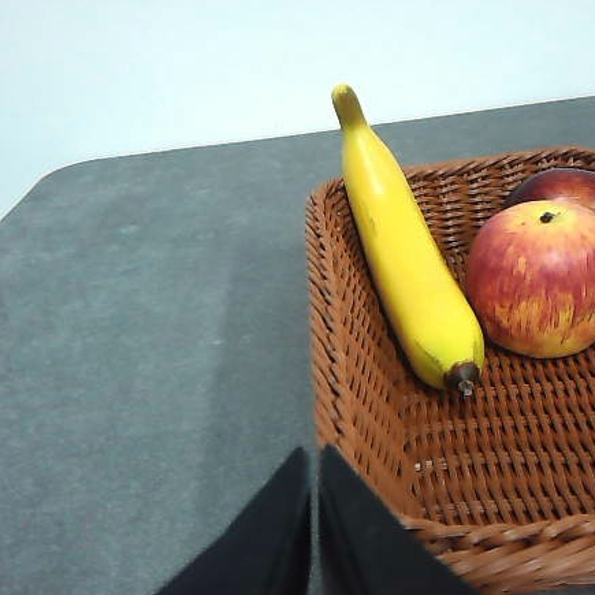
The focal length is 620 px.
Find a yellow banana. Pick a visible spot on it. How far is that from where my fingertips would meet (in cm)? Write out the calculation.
Where the fingertips would meet: at (320, 464), depth ≈ 12.3 cm
Yellow banana: at (408, 253), depth ≈ 32.2 cm
Ahead = object depth − fingertip depth = 32.2 − 12.3 = 19.9 cm
Right of the fingertips ≈ 4.7 cm
Down from the fingertips ≈ -6.2 cm
Total distance = √(ahead² + right² + down²) = √(19.9² + 4.7² + (-6.2)²) = 21.4 cm
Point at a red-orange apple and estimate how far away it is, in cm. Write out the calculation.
Location: (543, 276)
Opposite edges: (542, 200), (542, 357)
Size in the image = 357 − 200 = 157 px
Real size ≈ 7.6 cm
Distance from the camera = focal length × real size ÷ size in the image = 620 × 7.6 ÷ 157 = 30.0 cm
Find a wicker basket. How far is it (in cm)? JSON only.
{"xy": [523, 452], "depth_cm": 26.4}
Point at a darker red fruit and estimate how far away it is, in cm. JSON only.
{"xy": [569, 188], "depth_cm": 32.8}
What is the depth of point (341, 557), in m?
0.09
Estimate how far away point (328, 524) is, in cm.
9.8
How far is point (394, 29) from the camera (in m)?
0.65
